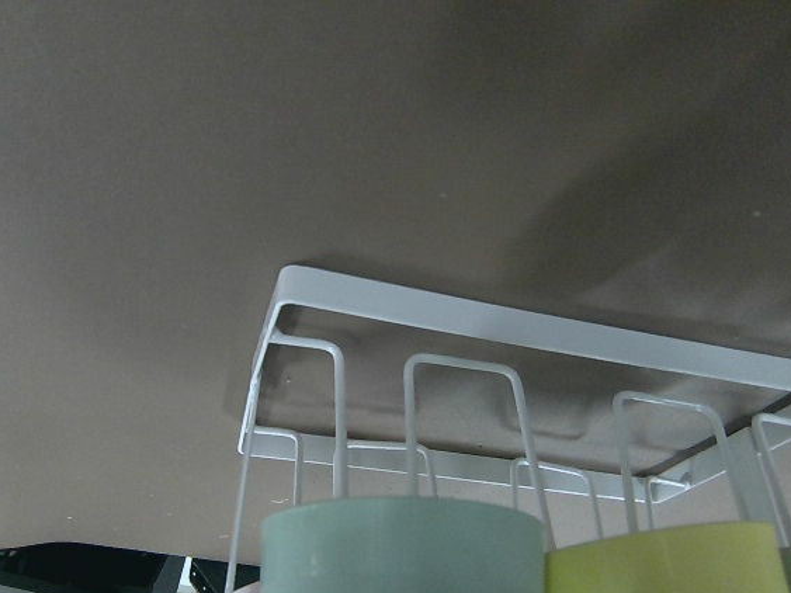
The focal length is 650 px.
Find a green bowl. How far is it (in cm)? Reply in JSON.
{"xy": [395, 583], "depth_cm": 14.4}
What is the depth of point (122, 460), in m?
0.360
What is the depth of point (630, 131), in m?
0.159
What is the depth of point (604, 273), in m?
0.206
